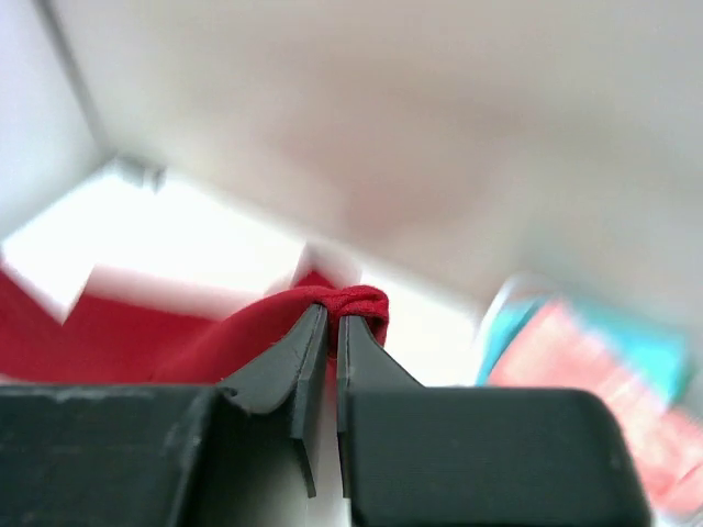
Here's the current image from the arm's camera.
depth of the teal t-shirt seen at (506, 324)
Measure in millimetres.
623 mm
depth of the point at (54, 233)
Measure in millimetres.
843 mm
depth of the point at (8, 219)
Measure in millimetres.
803 mm
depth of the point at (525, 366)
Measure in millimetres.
555 mm
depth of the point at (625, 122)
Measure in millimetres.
446 mm
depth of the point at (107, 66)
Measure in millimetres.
699 mm
